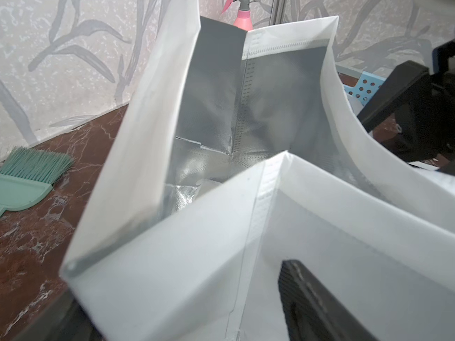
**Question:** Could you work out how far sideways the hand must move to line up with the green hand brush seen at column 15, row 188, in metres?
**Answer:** Estimate: 0.304 metres to the left.

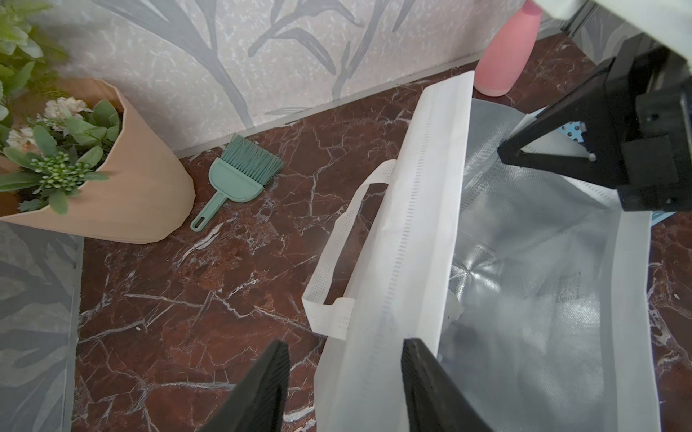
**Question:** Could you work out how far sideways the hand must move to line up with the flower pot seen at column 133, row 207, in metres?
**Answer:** Estimate: 0.295 metres to the left.

